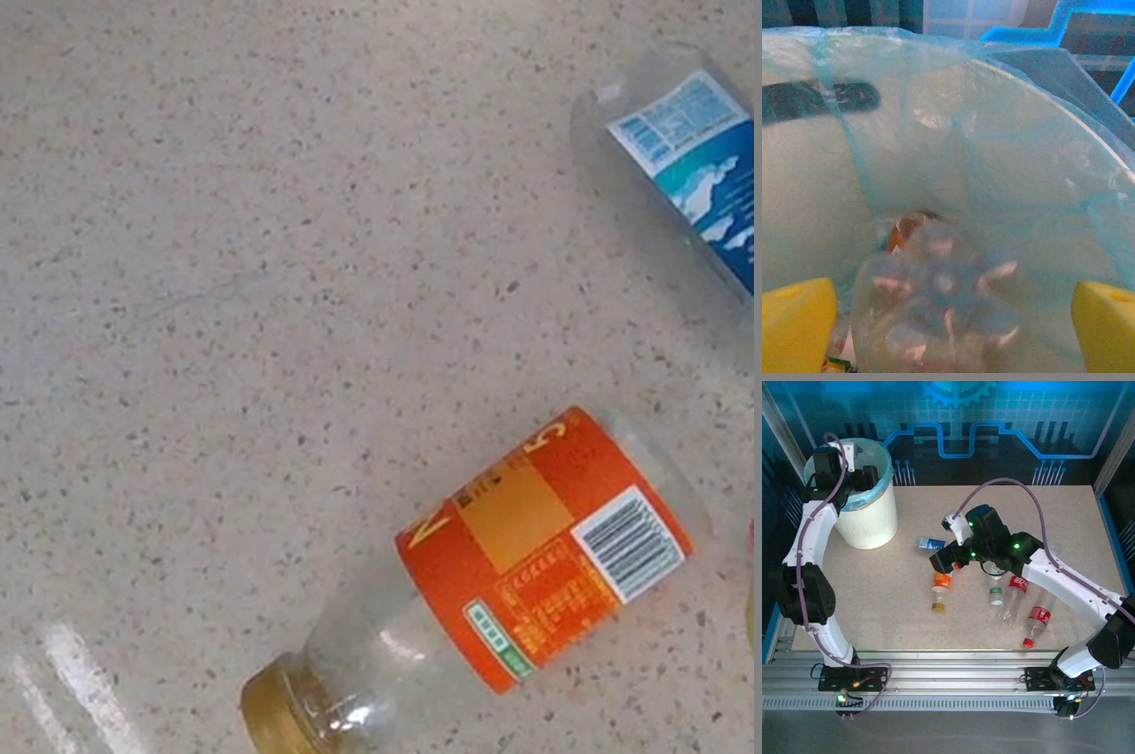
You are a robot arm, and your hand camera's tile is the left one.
Lateral offset direction of the orange-labelled bottle @ (x=525, y=573) relative to the TCP: left or right?
right
Along the gripper's pointing direction, would the orange-labelled bottle @ (x=525, y=573) lie beyond a 73 millimeters advance? Write 1 for yes and 0 for no.
1
